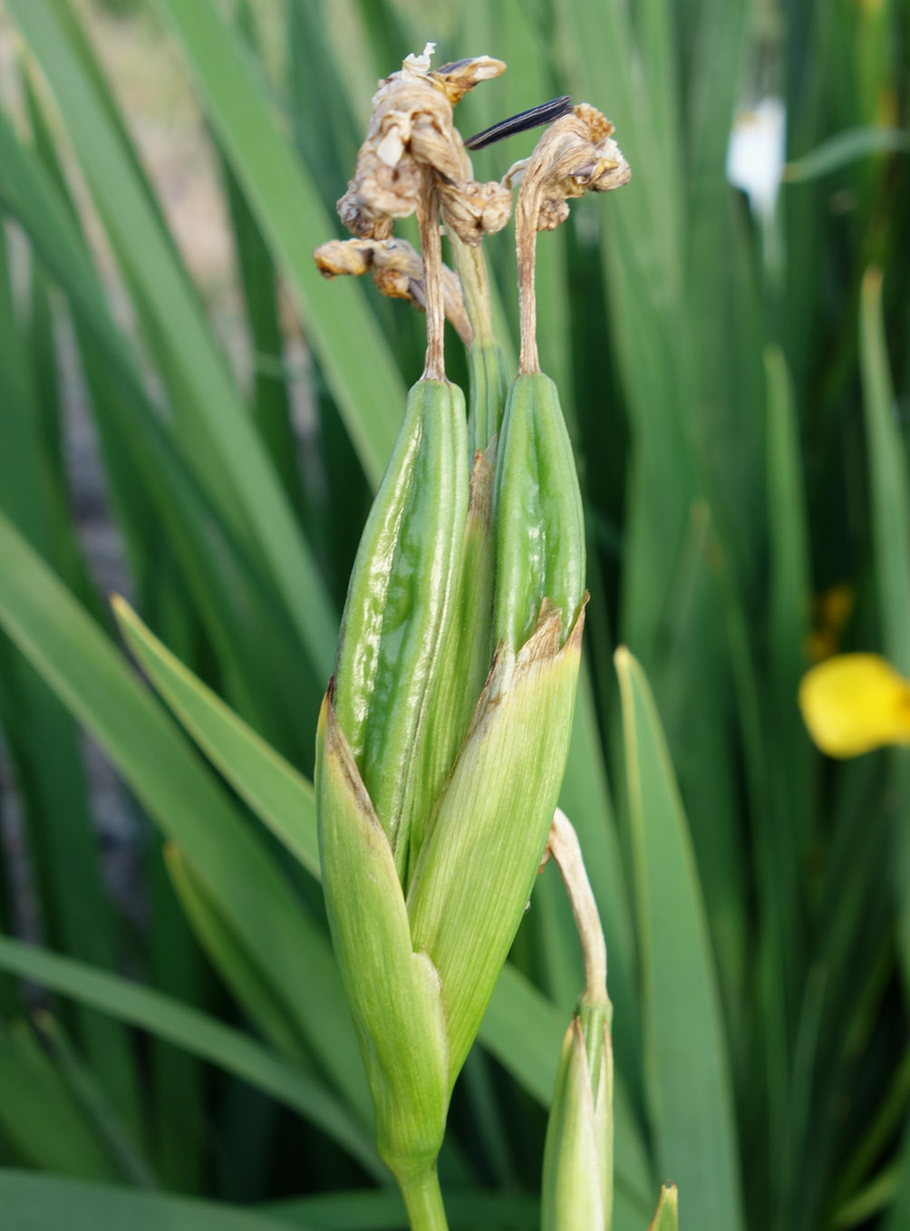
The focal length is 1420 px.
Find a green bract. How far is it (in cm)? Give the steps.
Location: (380, 963)
Opposite edges: (328, 693), (424, 1169)
Size in the image = √((424 − 328)² + (1169 − 693)²) = 486 px
Physical size ≈ 5.0 cm
Depth = focal length × physical size / size in the image = 1420 × 5.0 / 486 = 14.6 cm
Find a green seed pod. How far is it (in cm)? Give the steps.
Location: (401, 602)
Opposite edges: (401, 876), (435, 381)
Size in the image = √((435 − 401)² + (876 − 381)²) = 496 px
Physical size ≈ 4.9 cm
Depth = focal length × physical size / size in the image = 1420 × 4.9 / 496 = 14.0 cm
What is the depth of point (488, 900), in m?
0.15
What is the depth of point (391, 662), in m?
0.14
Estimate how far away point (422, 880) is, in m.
0.15
